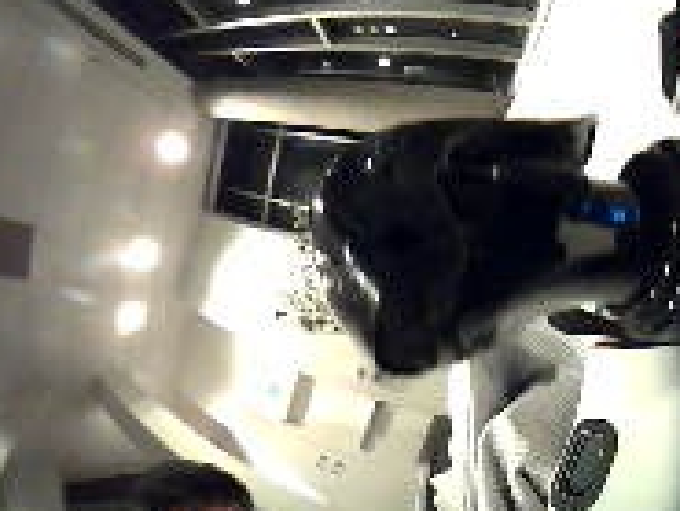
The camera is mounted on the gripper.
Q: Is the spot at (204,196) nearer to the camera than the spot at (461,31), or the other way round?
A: Should be the spot at (461,31).
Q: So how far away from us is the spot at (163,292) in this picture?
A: Approximately 3.97 meters.
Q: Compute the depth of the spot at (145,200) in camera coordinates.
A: 3.27 meters from the camera.
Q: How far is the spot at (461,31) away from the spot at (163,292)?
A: I get 4.95 meters.
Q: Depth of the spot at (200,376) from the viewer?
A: Somewhere near 4.28 meters.
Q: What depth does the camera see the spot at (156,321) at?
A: About 3.94 meters.
